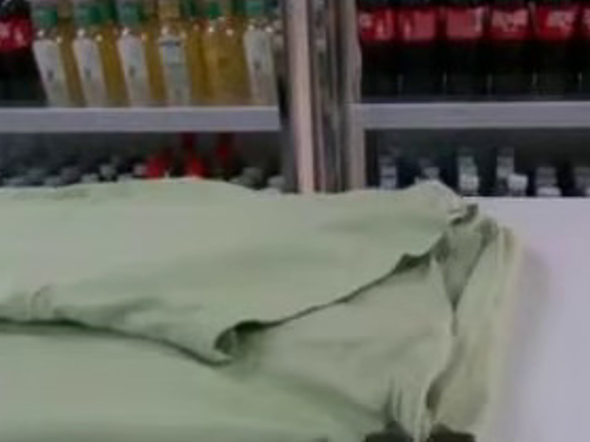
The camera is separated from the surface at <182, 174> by 4 ft.
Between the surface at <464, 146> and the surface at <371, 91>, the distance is 1 ft.
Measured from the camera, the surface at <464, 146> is 4 ft away.
